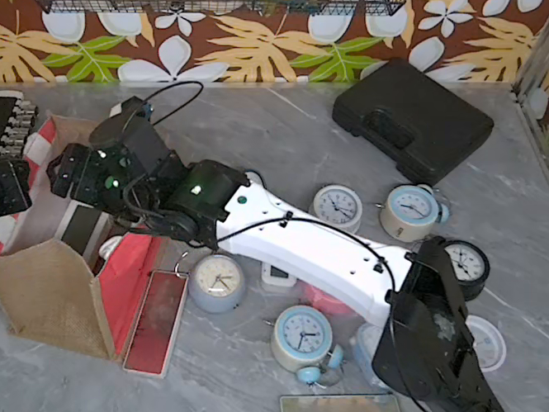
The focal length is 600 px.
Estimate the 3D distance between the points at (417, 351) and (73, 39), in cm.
88.3
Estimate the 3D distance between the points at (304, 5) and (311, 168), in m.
0.305
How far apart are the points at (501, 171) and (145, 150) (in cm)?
77.4
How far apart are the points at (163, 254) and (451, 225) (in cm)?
48.5
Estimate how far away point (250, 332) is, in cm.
91.0
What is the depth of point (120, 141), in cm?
60.7
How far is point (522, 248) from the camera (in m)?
1.005
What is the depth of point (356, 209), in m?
0.995
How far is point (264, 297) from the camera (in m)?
0.945
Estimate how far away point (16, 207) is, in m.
0.714
